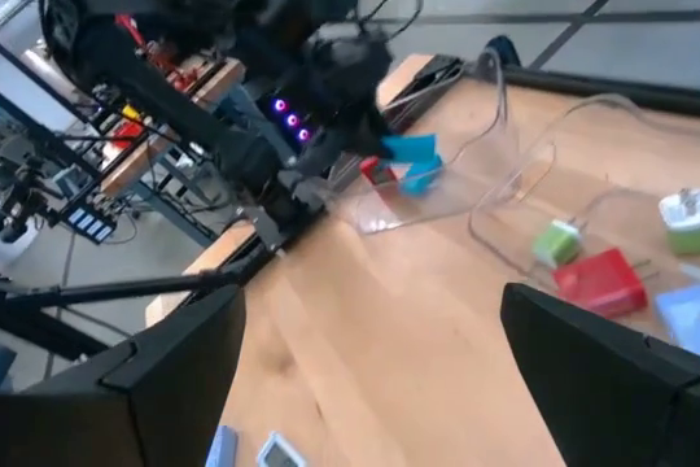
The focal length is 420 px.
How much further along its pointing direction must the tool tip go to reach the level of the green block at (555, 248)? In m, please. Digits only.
0.252
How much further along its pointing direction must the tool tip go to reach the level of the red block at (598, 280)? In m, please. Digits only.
0.208
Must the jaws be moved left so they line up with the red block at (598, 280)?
No
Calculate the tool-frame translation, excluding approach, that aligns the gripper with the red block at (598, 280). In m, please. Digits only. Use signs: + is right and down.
0.200, 0.102
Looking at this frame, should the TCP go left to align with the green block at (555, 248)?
No
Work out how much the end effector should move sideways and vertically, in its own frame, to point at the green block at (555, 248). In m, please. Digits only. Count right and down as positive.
0.184, 0.092
